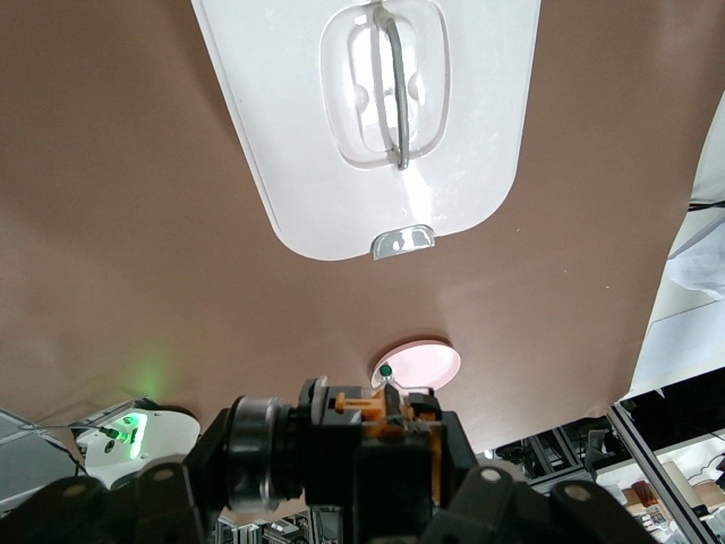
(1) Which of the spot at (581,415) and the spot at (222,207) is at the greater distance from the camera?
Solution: The spot at (581,415).
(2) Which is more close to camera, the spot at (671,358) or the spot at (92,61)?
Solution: The spot at (92,61).
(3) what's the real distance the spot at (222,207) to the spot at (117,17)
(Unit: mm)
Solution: 217mm.
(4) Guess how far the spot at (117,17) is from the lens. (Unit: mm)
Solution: 390mm.
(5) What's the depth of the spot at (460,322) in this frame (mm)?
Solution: 806mm.
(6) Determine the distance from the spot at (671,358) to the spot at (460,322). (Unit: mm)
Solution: 703mm.
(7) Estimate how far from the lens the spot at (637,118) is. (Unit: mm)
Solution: 577mm.
